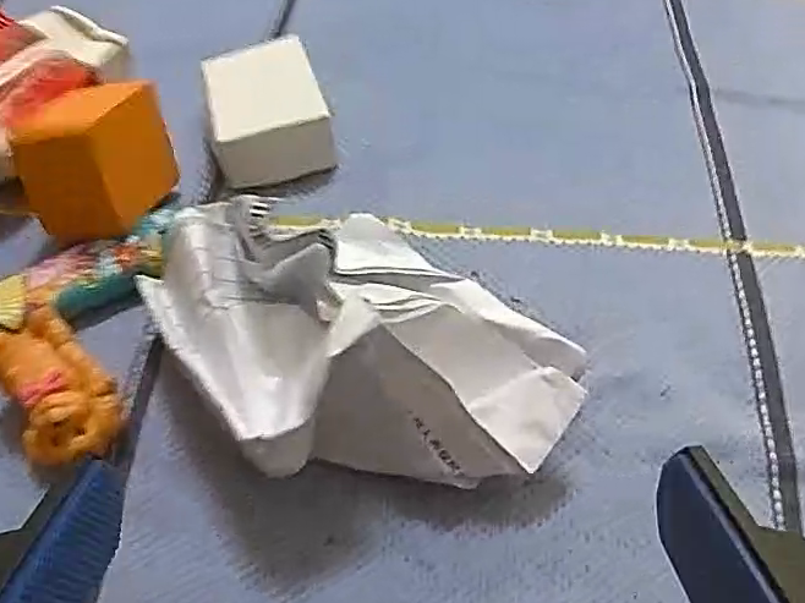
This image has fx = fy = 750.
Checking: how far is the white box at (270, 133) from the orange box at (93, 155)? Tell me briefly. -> About 5.4 centimetres, straight-line.
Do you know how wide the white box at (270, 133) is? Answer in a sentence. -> I'd say 3.7 centimetres.
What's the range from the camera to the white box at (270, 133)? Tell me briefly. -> Somewhere near 22.5 centimetres.
